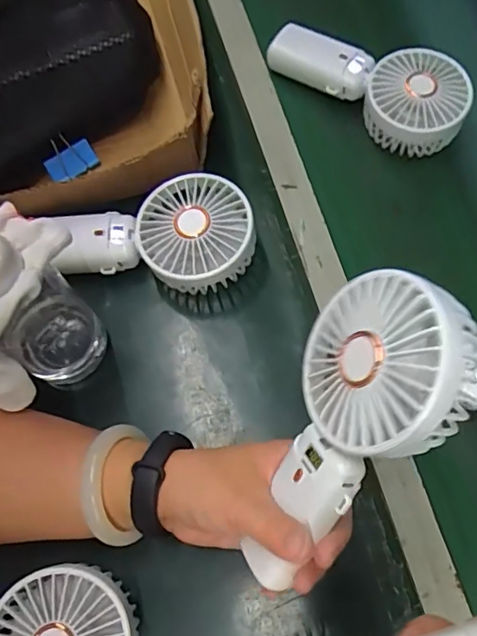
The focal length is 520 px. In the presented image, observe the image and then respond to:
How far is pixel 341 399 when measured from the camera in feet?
0.808

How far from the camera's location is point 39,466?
0.315m

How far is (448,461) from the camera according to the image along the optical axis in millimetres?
379

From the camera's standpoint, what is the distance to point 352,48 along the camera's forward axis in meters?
0.477

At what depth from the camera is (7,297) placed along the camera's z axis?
28.1cm

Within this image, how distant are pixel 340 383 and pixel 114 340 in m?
0.222

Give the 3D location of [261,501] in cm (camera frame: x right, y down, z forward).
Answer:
(1.4, 10.1, 26.9)

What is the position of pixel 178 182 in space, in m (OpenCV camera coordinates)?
(-0.043, -0.099, 0.416)

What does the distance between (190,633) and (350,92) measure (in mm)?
460

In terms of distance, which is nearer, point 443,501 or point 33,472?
point 33,472

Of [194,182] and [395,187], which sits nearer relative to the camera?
[194,182]

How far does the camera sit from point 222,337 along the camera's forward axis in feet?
1.358

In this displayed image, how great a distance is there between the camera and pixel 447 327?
218 mm

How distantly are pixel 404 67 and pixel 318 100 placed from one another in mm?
80

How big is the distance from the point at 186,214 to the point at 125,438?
0.170m

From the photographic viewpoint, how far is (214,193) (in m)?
0.408

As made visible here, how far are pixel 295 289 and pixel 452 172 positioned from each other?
196 mm

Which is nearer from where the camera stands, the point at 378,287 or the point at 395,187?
the point at 378,287

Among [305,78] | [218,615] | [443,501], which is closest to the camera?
[218,615]

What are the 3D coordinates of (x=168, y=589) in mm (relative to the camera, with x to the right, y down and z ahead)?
(-47, 191, 344)

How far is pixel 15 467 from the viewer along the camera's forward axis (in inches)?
12.29

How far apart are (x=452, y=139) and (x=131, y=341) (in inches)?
13.01

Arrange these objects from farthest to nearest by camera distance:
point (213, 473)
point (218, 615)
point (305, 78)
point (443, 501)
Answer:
point (305, 78), point (443, 501), point (218, 615), point (213, 473)
